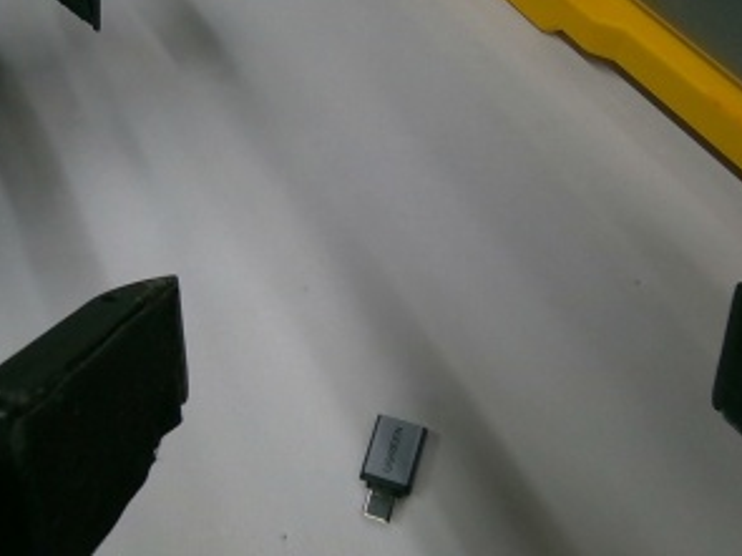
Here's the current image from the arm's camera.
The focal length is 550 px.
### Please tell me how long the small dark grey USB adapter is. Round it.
It measures roughly 3 centimeters.

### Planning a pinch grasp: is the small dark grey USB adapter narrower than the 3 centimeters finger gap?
Yep

